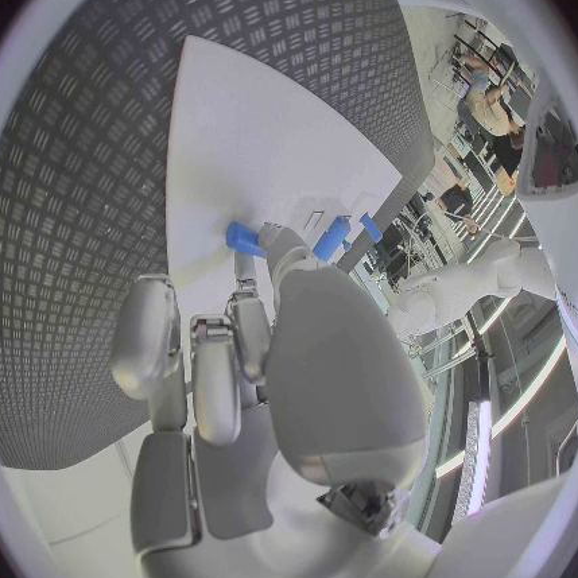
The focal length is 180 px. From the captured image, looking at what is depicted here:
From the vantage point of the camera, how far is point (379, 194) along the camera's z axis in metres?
0.27

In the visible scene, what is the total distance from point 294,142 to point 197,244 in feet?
0.27

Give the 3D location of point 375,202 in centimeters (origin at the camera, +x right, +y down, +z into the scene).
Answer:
(15.1, -12.2, 28.6)

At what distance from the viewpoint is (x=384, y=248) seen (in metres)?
1.69

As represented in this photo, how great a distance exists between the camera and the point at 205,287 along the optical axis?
5.77 inches

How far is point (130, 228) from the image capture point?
0.07 metres

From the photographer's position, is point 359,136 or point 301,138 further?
point 359,136

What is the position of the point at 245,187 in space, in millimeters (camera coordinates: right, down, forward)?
(-26, -50, 104)

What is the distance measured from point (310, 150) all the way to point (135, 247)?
0.12 m

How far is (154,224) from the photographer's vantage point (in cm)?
8.0

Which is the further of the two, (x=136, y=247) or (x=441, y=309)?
(x=441, y=309)

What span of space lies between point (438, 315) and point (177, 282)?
458 mm

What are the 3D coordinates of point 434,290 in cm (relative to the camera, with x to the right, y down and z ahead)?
(32.5, 0.0, 33.0)

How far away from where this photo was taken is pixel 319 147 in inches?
4.61

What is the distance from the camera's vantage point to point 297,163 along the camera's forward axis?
0.12 m

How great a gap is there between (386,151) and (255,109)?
0.19 metres

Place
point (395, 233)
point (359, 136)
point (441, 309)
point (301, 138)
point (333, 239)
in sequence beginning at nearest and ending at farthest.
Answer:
point (301, 138), point (359, 136), point (333, 239), point (441, 309), point (395, 233)

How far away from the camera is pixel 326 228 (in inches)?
7.30

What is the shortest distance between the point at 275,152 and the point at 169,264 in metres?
0.09

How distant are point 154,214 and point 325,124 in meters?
0.12

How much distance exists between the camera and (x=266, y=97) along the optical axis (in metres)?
0.07

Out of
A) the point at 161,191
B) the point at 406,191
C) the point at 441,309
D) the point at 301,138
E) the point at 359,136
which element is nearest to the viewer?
the point at 161,191

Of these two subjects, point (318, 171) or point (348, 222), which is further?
point (348, 222)
